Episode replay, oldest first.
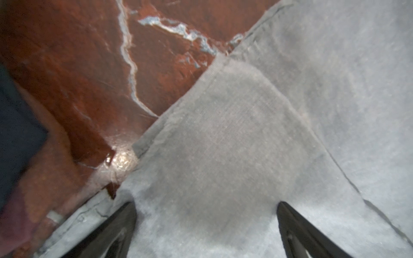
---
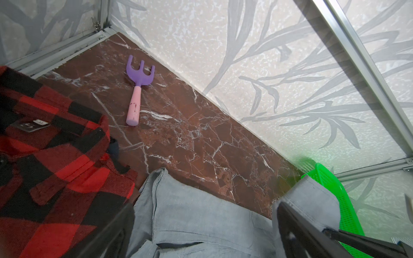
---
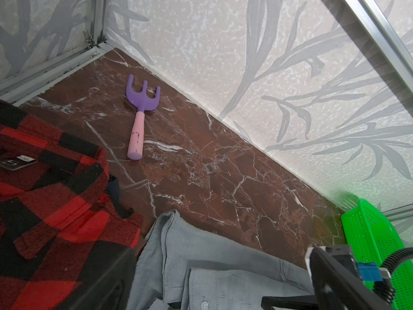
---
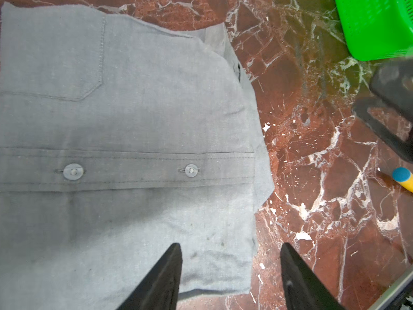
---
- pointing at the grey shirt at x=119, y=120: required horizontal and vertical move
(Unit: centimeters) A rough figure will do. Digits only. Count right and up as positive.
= -10, +4
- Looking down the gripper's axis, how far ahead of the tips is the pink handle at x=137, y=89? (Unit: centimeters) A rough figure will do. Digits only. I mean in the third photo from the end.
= 31
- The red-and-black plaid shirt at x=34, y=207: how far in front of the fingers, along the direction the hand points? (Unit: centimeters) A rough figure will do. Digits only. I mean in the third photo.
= 8
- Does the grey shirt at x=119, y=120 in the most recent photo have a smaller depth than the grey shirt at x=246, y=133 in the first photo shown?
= No.
